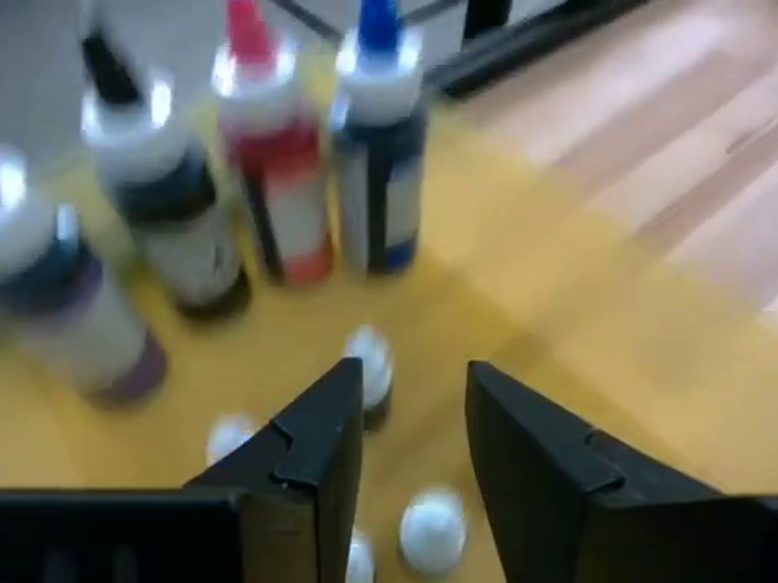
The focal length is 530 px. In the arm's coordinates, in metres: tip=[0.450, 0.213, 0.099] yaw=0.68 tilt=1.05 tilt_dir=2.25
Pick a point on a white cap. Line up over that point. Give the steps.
White cap: pixel (433, 519)
Spot straight below the gripper: (404, 518)
Error right in the image ≈ 0.006 m
Error up in the image ≈ -0.014 m
Image right, in the arm's axes = (cos(yaw), sin(yaw)) = (cos(0.68), sin(0.68)) = (0.778, 0.629)
Image up, in the arm's axes = (-sin(yaw), cos(yaw)) = (-0.629, 0.778)
Move = error right × image right + error up × image up = 0.006 × (0.778, 0.629) + (-0.014) × (-0.629, 0.778) = (0.013, -0.007) m
New position = tip + move = (0.450, 0.213) + (0.013, -0.007) = (0.463, 0.206) m
Distance to move = √(0.013² + (-0.007)²) = 0.015 m
Lined up before the move (within 0.02 m)? 0.015 < 0.02, so yes
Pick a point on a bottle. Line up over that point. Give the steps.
Bottle: pixel (265, 110)
Spot straight below the gripper: (404, 518)
Error right in the image ≈ -0.044 m
Error up in the image ≈ 0.089 m
Image right, in the arm's axes = (cos(yaw), sin(yaw)) = (cos(0.68), sin(0.68)) = (0.778, 0.629)
Image up, in the arm's axes = (-sin(yaw), cos(yaw)) = (-0.629, 0.778)
Move = error right × image right + error up × image up = -0.044 × (0.778, 0.629) + 0.089 × (-0.629, 0.778) = (-0.090, 0.042) m
New position = tip + move = (0.450, 0.213) + (-0.090, 0.042) = (0.360, 0.255) m
Distance to move = √((-0.090)² + 0.042²) = 0.099 m
Lined up before the move (within 0.02 m)? 0.099 ≥ 0.02, so no
